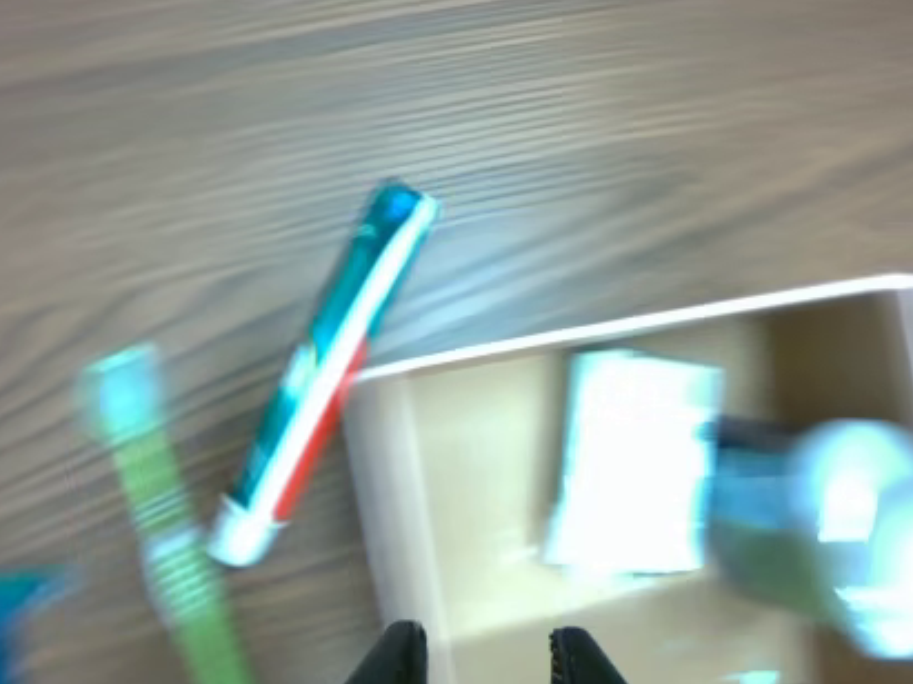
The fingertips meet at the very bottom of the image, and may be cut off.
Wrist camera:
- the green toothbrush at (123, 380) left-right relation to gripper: Left.
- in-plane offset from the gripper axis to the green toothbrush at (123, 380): Left 5.7 in and down 1.8 in.
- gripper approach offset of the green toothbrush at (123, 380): 7.2 in.
